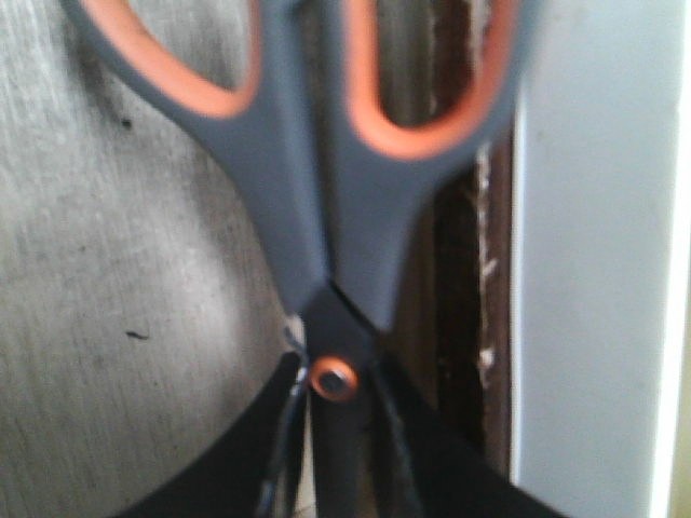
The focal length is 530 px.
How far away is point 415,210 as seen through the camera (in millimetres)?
94

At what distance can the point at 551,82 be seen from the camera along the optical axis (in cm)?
9.8

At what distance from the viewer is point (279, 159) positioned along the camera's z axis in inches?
3.55

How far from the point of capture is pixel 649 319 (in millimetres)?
93

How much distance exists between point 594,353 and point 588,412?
0.45 inches

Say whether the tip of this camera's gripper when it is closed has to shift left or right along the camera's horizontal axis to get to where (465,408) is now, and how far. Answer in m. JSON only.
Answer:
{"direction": "right", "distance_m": 0.024}

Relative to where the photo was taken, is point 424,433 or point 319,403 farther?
point 319,403

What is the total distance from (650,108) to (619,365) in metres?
0.045

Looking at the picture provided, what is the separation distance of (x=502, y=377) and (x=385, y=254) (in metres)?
0.039

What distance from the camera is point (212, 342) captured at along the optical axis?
0.531 feet

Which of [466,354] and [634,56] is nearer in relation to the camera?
[634,56]

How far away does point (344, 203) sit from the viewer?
0.094m

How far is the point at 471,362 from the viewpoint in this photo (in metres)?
0.110

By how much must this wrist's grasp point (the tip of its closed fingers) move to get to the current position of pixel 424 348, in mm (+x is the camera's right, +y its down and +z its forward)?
(16, -9, 1)

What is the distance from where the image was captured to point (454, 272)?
0.361 feet

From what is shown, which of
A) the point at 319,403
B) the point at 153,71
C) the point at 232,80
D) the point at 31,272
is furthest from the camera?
the point at 232,80

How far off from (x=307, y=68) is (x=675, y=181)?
64 millimetres

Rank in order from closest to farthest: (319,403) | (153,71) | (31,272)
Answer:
(153,71) < (319,403) < (31,272)

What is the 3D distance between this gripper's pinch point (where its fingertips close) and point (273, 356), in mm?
63

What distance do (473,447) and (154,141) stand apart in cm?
11.3

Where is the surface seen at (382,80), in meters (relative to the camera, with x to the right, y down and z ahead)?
(0.007, -0.036, 0.115)

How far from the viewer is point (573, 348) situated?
4.02 inches

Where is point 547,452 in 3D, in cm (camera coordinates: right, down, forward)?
(4.0, 4.1, 10.6)

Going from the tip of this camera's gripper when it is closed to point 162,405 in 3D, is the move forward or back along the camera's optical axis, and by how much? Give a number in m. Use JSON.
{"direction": "forward", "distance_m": 0.038}

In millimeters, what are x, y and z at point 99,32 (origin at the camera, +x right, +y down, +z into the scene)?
(-39, -33, 83)

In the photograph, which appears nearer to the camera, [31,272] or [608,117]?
[608,117]

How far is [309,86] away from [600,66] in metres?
0.051
